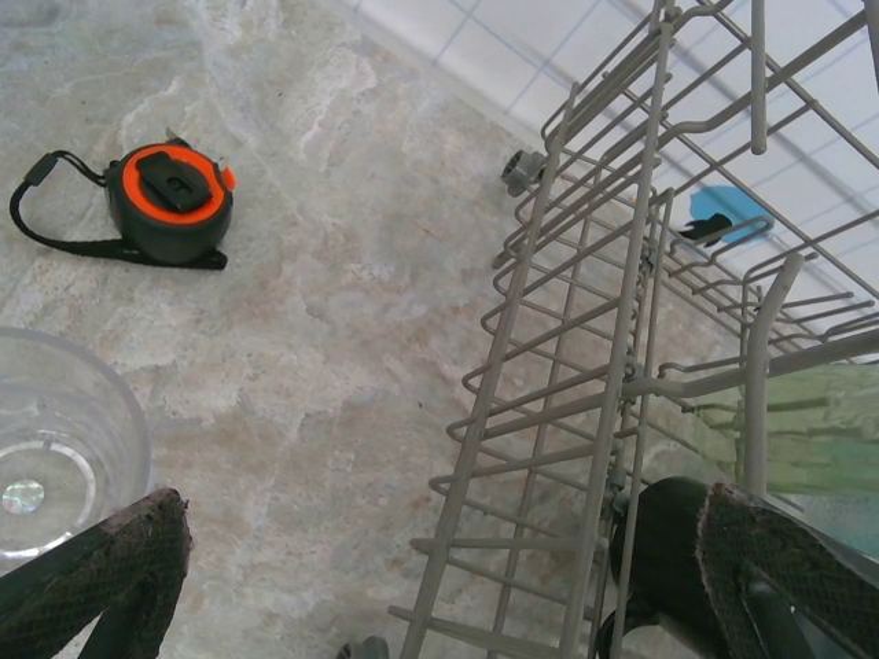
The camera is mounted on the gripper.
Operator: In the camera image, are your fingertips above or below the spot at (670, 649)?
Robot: above
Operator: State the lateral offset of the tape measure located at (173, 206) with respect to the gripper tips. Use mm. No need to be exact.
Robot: left 126 millimetres
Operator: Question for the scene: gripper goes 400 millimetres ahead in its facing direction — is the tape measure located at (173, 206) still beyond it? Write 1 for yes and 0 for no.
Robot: 0
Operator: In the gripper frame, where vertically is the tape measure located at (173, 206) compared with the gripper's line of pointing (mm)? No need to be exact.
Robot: up 10 millimetres
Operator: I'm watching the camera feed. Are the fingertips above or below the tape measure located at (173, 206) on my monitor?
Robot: below
